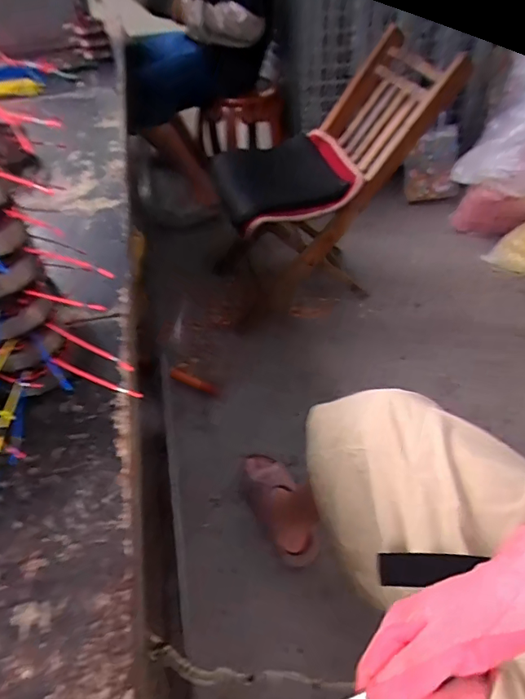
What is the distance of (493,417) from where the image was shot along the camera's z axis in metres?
1.118

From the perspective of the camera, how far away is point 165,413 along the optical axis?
1060mm

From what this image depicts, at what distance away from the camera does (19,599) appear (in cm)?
36.7

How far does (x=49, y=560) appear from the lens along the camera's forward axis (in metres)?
0.386

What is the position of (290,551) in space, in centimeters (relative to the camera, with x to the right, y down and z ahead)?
(5.3, 37.9, 88.1)

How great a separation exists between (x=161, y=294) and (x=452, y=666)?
1.259 meters

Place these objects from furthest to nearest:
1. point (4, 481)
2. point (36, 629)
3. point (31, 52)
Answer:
1. point (31, 52)
2. point (4, 481)
3. point (36, 629)

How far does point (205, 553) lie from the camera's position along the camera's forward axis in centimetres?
89.3

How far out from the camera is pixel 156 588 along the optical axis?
74.1 centimetres

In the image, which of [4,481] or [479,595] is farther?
[4,481]

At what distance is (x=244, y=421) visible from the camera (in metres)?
1.120

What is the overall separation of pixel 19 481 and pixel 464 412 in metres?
1.005

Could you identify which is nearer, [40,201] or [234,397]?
[40,201]

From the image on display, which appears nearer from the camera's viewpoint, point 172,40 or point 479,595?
point 479,595

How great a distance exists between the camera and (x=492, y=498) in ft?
1.623

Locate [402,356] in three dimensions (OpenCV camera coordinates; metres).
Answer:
(0.369, 0.018, 1.242)

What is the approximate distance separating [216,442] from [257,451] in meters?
0.097

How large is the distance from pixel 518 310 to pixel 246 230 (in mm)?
802

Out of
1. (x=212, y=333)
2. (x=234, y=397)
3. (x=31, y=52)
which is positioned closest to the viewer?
(x=234, y=397)

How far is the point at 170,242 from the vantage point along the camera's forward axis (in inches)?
66.33

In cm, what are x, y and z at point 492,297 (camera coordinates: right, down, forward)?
(67.2, -15.1, 137.3)

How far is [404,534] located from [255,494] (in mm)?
567

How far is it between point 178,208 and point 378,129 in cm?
69.1
